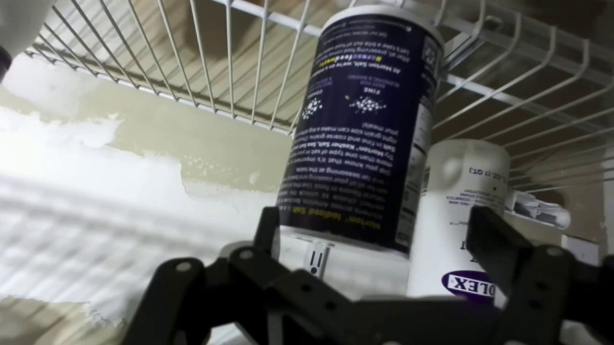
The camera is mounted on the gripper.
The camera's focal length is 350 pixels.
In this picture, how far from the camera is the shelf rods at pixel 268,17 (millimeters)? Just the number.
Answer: 239
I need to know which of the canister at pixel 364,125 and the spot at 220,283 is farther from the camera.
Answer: canister at pixel 364,125
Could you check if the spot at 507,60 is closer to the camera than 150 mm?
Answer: no
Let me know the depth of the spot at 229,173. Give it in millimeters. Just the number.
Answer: 487
